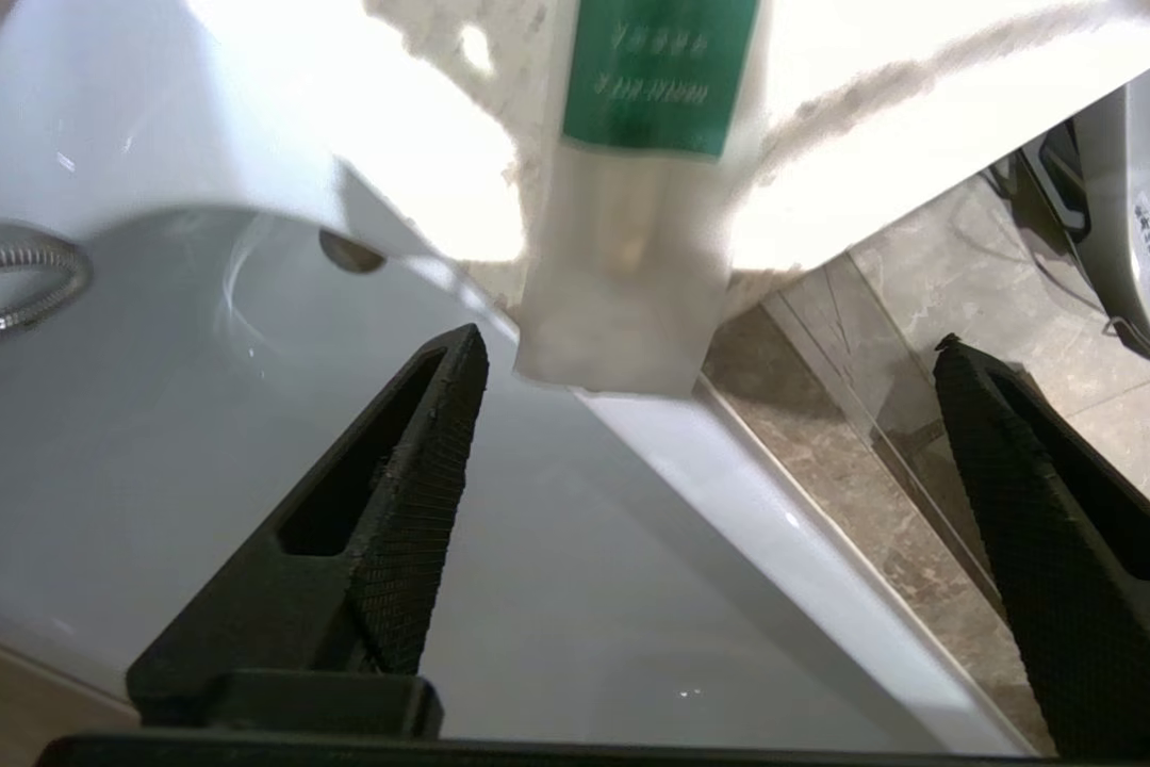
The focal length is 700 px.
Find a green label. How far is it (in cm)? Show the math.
Position in the image: (658, 60)
Edge pixels: (572, 62), (739, 79)
Size in pixels = √((739 − 572)² + (79 − 62)²) = 168 px
Physical size ≈ 2.8 cm
Depth = focal length × physical size / size in pixels = 700 × 2.8 / 168 = 11.7 cm
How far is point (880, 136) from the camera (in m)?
0.123
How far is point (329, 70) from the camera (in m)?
0.119
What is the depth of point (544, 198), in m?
0.131
